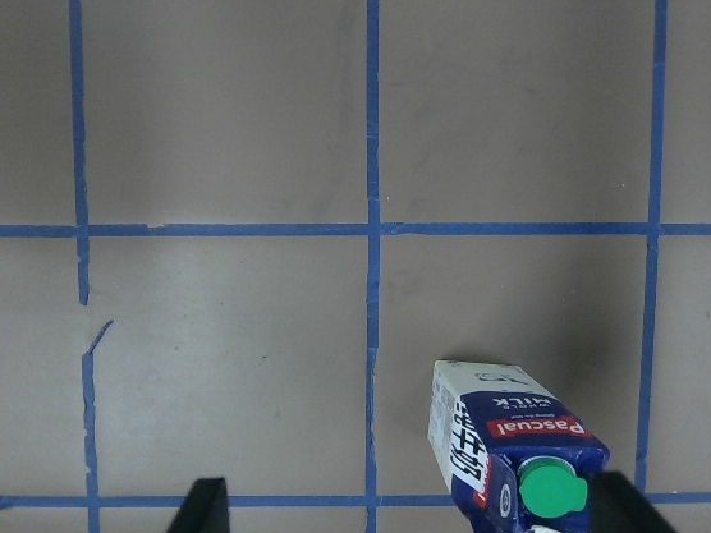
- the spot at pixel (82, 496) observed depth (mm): 522
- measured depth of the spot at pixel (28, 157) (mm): 496
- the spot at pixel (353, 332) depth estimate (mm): 509
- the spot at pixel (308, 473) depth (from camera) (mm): 520
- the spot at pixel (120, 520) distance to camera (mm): 524
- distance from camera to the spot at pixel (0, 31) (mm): 487
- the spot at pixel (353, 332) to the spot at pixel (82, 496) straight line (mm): 280
